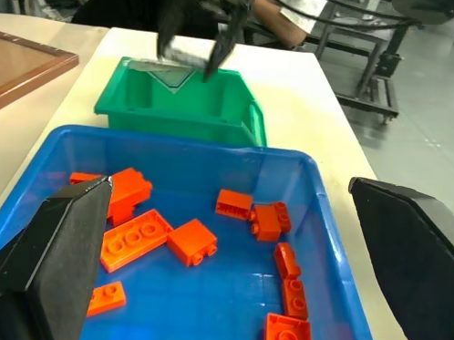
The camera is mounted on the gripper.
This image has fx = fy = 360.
Which sits closer to the camera, the orange block @ x=191, y=242 or the green bin @ x=149, y=97, in this frame?
A) the orange block
B) the green bin
=> A) the orange block
how wide the orange block @ x=191, y=242 is?
A) 6.3 cm
B) 3.2 cm
C) 4.5 cm
D) 8.9 cm
=> B) 3.2 cm
